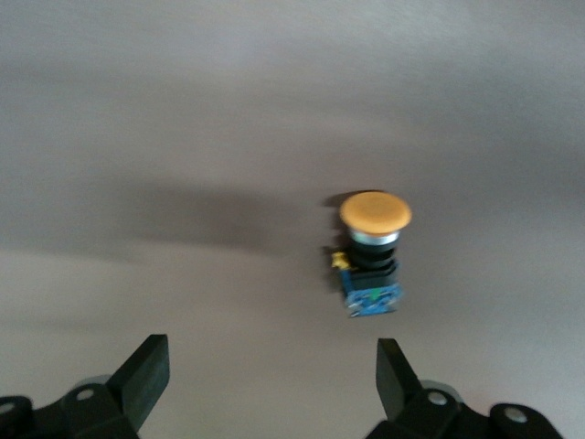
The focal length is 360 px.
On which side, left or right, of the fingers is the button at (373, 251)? right
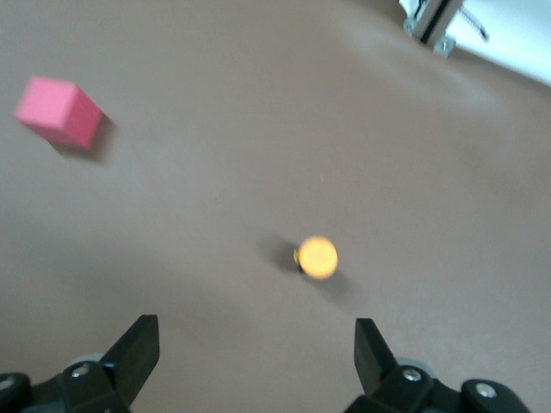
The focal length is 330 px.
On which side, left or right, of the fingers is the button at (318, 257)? right
